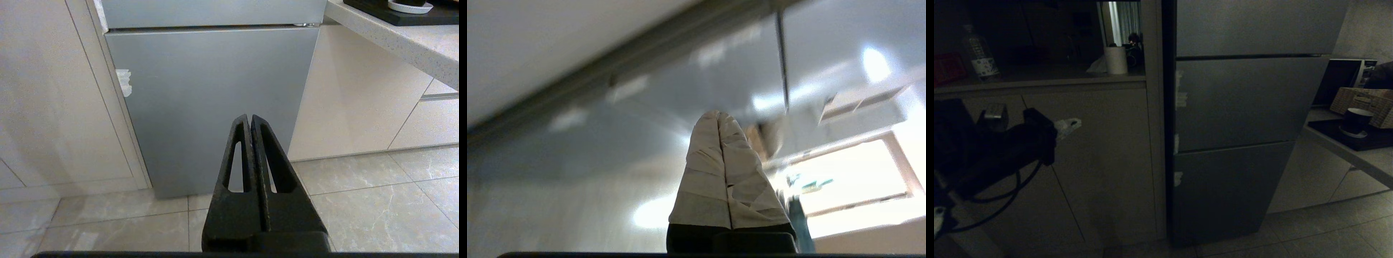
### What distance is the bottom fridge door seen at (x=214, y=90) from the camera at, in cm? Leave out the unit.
73.3

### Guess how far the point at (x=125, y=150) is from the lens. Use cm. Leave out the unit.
91.0

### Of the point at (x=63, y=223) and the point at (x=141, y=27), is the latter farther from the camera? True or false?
False

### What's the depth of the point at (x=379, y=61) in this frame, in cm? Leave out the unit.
88.2

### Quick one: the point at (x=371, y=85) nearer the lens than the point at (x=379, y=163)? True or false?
True

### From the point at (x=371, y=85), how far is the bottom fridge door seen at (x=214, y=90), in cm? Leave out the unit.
66.5

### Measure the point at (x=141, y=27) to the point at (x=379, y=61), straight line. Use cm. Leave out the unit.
84.7

